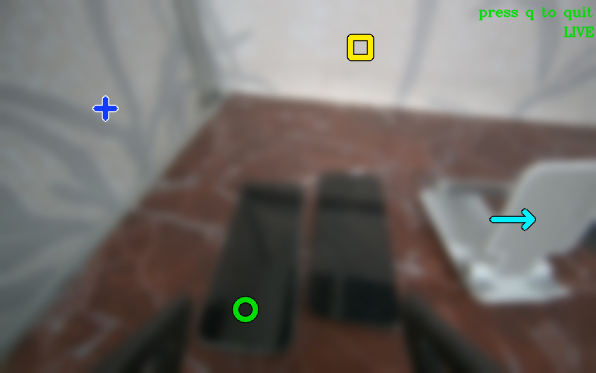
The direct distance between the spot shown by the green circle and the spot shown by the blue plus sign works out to 295 mm.
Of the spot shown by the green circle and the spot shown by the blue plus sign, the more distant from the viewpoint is the spot shown by the blue plus sign.
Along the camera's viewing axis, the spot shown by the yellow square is 360 mm out.
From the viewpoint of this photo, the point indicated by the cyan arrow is 140 mm away.
